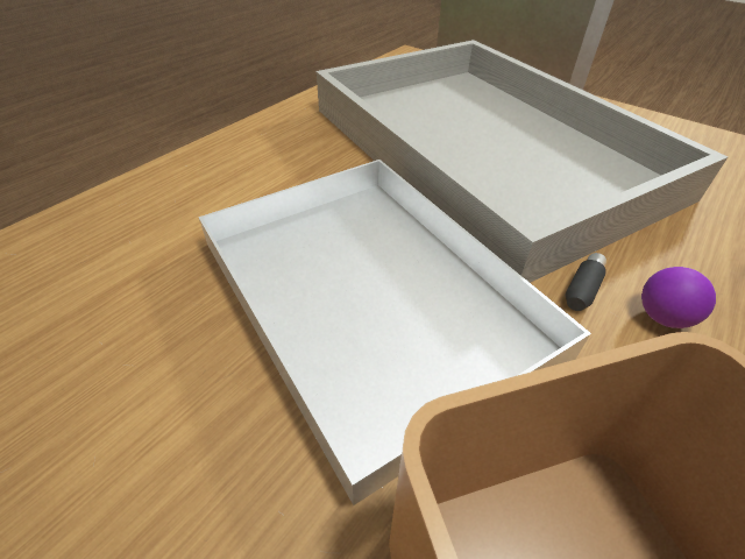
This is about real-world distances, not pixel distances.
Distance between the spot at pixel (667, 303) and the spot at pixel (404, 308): 0.153 meters
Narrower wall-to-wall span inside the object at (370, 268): 0.146 meters
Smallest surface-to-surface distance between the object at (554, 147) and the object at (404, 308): 0.012 meters
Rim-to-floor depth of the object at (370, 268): 0.023 meters
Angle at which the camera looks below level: 45 deg
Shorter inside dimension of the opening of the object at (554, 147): 0.189 meters
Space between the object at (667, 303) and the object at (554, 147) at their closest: 0.046 meters
